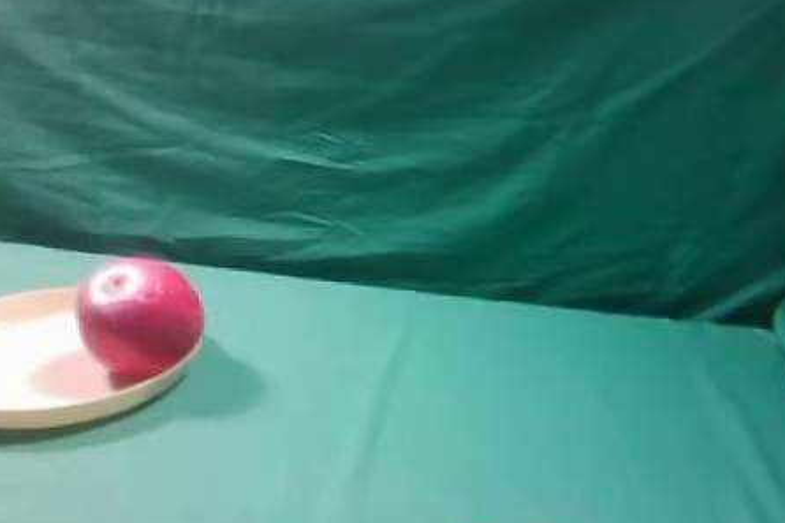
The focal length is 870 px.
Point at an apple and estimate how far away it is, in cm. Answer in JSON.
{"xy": [138, 305], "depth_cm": 55.9}
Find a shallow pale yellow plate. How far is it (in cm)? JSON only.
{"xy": [16, 370], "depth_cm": 59.5}
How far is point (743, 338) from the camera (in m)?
0.73
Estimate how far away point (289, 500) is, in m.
0.50
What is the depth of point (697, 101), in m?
0.71
